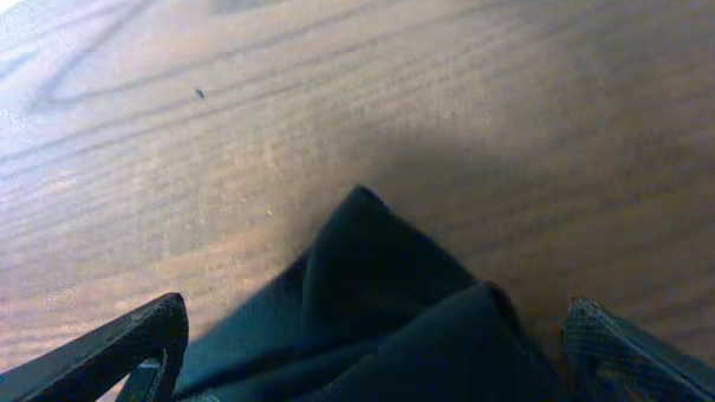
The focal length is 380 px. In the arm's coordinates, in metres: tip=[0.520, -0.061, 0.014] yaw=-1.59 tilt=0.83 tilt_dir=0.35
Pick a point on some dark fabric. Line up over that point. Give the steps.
Dark fabric: pixel (376, 325)
Spot straight below the gripper: (400, 326)
Offset right in the picture ≈ -0.008 m
Offset up in the picture ≈ 0.001 m
Picture right, in the arm's axes = (cos(yaw), sin(yaw)) = (cos(-1.59), sin(-1.59)) = (-0.019, -1.000)
Picture up, in the arm's axes = (-sin(yaw), cos(yaw)) = (1.000, -0.019)
Move = offset right · picture right + offset up · picture up = -0.008 · (-0.019, -1.000) + 0.001 · (1.000, -0.019) = (0.001, 0.008) m
Target = tip + move = (0.520, -0.061) + (0.001, 0.008) = (0.521, -0.053) m
Distance to move = √(0.001² + 0.008²) = 0.008 m
Already lined up (within 0.02 m)? 0.008 < 0.02, so yes
